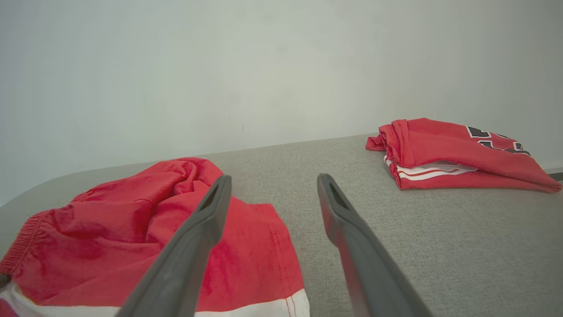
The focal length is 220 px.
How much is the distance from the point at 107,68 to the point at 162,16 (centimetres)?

approx 22.1 centimetres

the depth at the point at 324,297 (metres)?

Maybe 0.182 metres.

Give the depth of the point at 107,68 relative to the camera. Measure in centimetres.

Roughly 58.3 centimetres.

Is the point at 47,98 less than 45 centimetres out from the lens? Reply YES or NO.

NO.

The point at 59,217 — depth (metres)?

Around 0.234 metres.

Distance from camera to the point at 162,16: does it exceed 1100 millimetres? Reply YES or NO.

NO.

